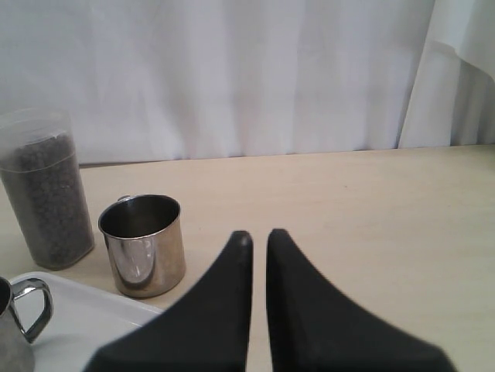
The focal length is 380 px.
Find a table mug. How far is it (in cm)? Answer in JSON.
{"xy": [143, 245], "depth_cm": 37.1}
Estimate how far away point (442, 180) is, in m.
0.630
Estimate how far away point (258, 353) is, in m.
0.342
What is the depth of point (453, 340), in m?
0.351
